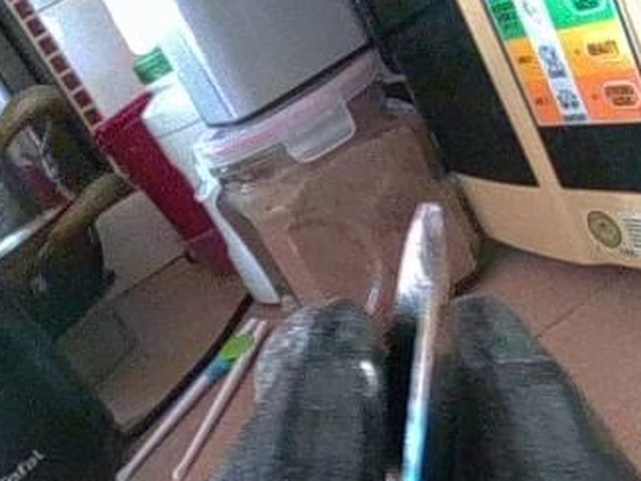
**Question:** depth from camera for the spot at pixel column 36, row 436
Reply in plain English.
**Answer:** I'd say 0.438 meters.

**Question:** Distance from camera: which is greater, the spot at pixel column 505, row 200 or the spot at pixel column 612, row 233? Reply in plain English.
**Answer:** The spot at pixel column 505, row 200 is deeper.

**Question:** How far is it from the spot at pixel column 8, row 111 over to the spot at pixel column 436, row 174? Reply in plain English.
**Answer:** Around 0.311 meters, point to point.

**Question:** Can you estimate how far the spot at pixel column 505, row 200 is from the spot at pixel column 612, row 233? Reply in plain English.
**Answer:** roughly 0.073 meters

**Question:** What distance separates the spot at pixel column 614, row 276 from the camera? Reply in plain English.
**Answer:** Its depth is about 0.383 meters.

